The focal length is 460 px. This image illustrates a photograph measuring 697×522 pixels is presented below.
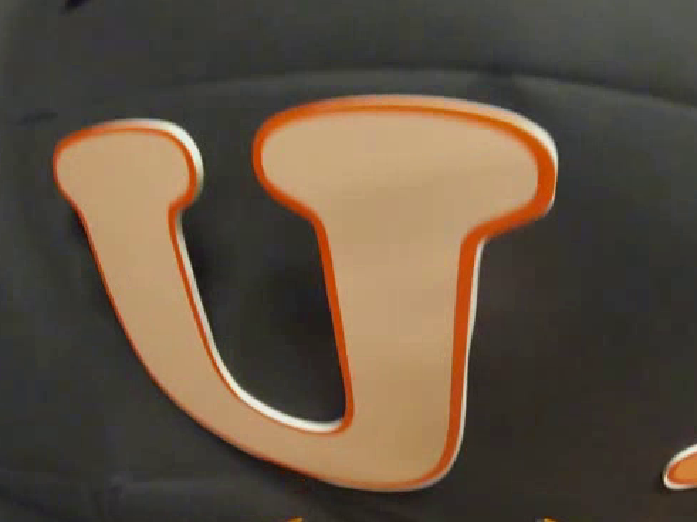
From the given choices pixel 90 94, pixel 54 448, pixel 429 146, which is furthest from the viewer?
pixel 54 448

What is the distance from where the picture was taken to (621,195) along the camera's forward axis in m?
0.237

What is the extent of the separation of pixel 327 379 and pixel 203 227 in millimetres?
146

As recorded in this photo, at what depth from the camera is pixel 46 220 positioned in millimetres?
340

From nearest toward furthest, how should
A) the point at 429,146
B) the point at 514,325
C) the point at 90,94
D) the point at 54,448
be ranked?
the point at 429,146
the point at 514,325
the point at 90,94
the point at 54,448

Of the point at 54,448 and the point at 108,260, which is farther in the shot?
the point at 54,448

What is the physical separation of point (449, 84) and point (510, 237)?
0.112m

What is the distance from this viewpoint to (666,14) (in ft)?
0.684

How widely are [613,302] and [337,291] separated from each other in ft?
0.567

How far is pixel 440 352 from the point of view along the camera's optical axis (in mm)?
253

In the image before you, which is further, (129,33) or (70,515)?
(70,515)

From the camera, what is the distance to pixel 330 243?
248 mm

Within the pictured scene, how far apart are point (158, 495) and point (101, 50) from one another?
1.603 feet

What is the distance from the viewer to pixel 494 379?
27.6cm

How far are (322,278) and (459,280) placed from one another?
93 millimetres

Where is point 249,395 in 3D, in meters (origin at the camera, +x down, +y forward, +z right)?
(0.115, 0.332, -0.079)

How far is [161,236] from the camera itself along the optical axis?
0.998ft

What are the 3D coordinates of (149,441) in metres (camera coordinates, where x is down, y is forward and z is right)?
(0.193, 0.388, -0.204)

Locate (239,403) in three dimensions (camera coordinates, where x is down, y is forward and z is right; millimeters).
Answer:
(126, 340, -90)

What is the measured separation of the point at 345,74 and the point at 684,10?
9.55 inches

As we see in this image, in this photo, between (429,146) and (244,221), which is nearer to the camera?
(429,146)

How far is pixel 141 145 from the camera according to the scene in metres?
0.284

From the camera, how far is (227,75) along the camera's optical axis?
280mm
